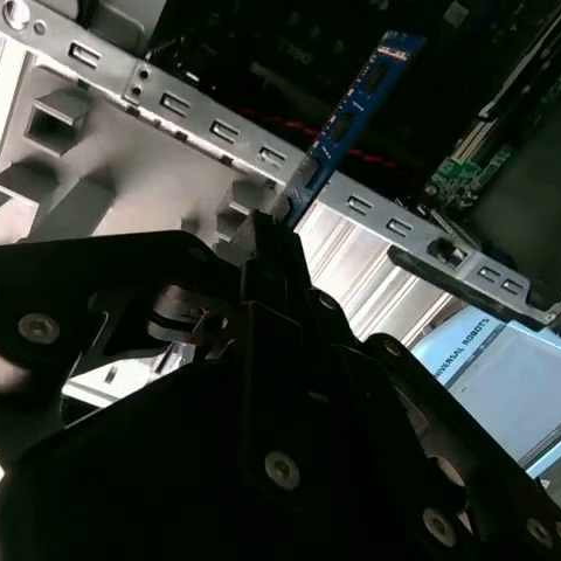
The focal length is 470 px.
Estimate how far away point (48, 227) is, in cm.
28.8
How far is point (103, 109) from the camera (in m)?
0.34
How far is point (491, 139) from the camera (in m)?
0.34
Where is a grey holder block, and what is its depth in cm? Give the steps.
Location: (59, 113)
Edges: (31, 110), (82, 127)
Apparent span = √((82 - 31)² + (127 - 110)²) = 54 px
Physical span ≈ 3.8 cm
Depth = focal length × physical span / apparent span = 470 × 3.8 / 54 = 33.1 cm
